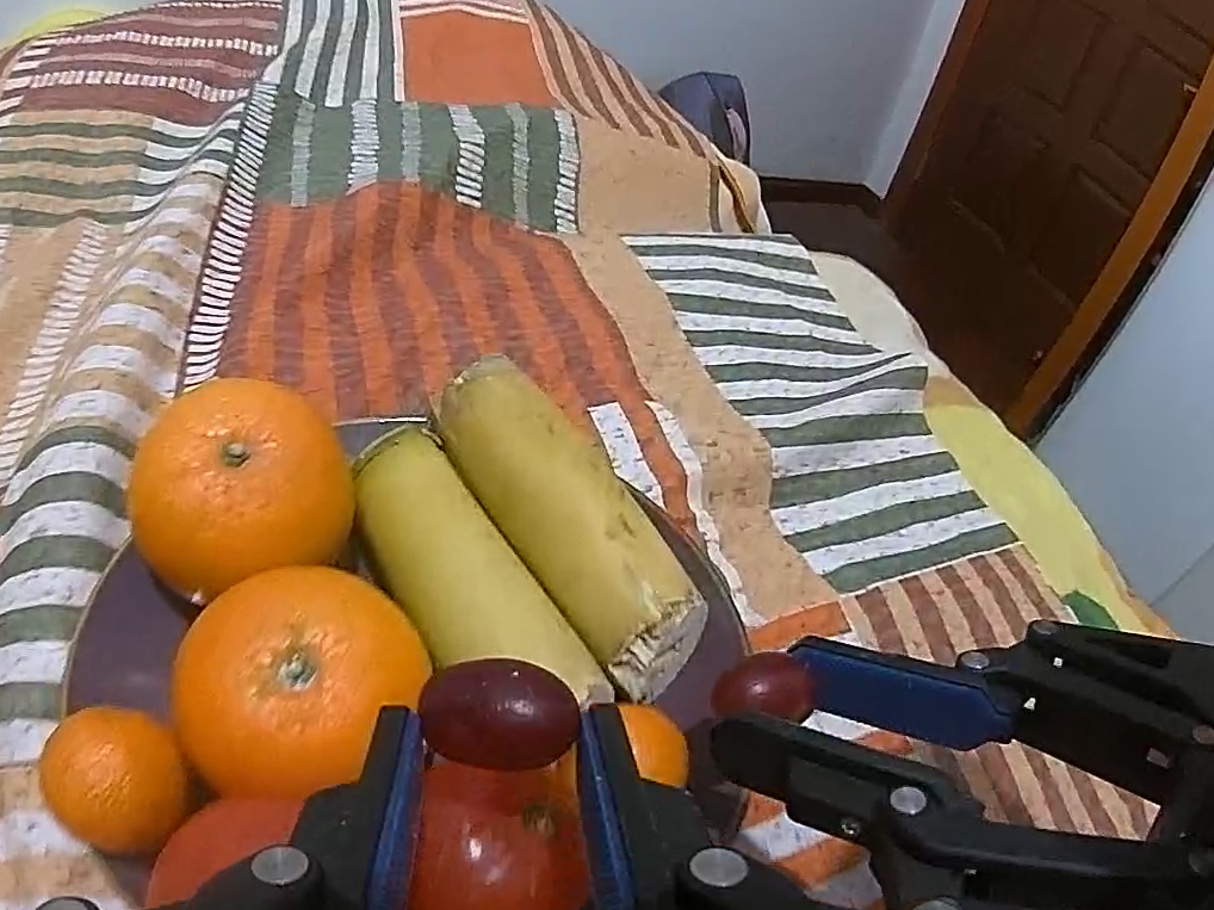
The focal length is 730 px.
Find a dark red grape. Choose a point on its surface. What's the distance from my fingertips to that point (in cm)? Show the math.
Where the fingertips would meet: pixel (506, 733), depth: about 13.1 cm
Dark red grape: pixel (506, 717), depth: about 11.3 cm
Forward = object depth - fingertip depth = 11.3 - 13.1 = -1.8 cm
Right of the fingertips: about 0.0 cm
Down from the fingertips: about -0.7 cm
Distance = sqrt(forward^2 + right^2 + down^2) = sqrt((-1.8)^2 + 0.0^2 + (-0.7)^2) = 1.9 cm
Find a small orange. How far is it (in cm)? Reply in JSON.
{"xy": [241, 475], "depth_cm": 18.1}
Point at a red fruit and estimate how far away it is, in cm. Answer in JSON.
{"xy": [500, 878], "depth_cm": 13.3}
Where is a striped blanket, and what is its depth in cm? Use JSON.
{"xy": [2, 366], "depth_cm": 26.0}
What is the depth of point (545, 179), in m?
0.417
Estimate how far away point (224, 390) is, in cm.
19.2
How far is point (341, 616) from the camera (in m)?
0.161
